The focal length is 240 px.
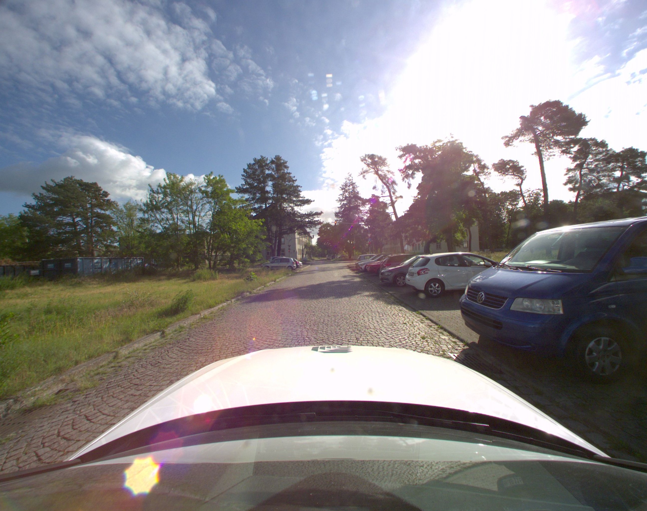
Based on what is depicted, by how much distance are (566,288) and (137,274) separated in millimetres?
26203

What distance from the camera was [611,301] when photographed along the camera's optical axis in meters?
2.82

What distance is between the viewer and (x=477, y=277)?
4128 millimetres

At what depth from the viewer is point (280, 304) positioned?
782 centimetres

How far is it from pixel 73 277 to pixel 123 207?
41.8 meters

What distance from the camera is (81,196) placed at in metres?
46.4

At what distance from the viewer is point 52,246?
41670 mm

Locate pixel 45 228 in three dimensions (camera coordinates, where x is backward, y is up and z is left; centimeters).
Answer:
(-4199, 435, 4897)

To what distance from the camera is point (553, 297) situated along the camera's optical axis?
2.91 metres

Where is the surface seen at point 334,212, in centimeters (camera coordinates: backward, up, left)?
(-7048, 1193, -201)

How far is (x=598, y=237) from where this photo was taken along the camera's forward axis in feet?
10.4

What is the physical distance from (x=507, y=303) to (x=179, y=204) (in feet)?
96.7

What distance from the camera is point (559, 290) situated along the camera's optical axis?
290cm

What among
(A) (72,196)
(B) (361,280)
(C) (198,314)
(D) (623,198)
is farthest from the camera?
(A) (72,196)

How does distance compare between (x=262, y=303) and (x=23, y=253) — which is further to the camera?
(x=23, y=253)

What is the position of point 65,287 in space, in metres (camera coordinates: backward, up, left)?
(-14.35, -1.92, 15.60)

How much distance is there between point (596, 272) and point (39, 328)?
30.9ft

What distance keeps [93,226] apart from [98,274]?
134 feet

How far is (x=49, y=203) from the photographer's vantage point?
44029mm

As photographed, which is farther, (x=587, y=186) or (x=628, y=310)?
(x=587, y=186)

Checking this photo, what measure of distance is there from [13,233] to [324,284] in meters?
70.6

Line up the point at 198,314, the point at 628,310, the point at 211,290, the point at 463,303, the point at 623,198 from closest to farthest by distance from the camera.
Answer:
the point at 628,310 < the point at 463,303 < the point at 198,314 < the point at 211,290 < the point at 623,198

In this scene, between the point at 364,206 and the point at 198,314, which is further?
the point at 364,206
